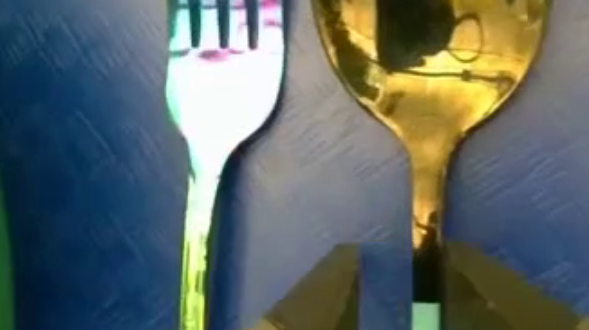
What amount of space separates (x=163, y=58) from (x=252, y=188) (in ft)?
0.104

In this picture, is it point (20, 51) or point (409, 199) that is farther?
point (20, 51)

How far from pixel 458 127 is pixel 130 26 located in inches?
2.66

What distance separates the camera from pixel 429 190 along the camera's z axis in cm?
10.1

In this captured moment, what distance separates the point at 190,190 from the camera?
113mm

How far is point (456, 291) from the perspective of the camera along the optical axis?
9.2 centimetres

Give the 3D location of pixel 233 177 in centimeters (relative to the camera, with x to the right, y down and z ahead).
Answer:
(-1.1, 0.2, 11.4)

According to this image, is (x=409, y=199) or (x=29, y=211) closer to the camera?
(x=409, y=199)

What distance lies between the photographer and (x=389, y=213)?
10.6 cm

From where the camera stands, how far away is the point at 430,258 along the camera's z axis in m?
0.102

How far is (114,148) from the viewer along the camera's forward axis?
0.398 ft

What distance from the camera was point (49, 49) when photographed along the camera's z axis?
12.5 centimetres

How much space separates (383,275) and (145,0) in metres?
0.071

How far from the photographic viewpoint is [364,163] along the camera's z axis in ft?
0.350

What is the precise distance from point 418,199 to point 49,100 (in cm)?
7.8

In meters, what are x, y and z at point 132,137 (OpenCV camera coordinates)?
(-0.032, -0.005, 0.120)

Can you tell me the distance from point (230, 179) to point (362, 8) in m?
0.041

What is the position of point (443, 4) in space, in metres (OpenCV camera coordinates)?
(0.025, -0.027, 0.097)

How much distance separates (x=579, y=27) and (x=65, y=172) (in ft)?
0.336

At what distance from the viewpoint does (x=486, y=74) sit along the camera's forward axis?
0.317ft
